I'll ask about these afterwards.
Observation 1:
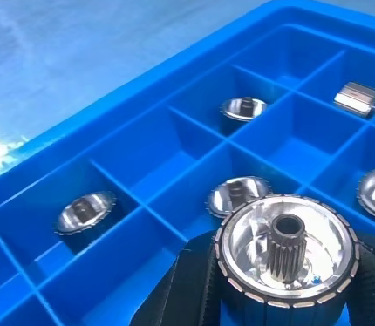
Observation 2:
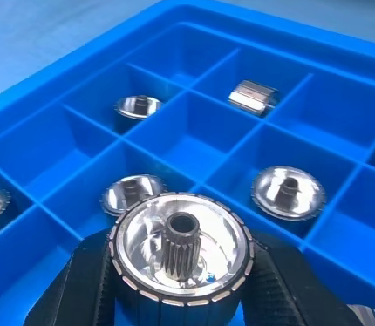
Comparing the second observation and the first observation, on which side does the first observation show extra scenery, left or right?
left
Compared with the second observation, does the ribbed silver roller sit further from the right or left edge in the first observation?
left
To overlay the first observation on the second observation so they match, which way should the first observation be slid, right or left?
left
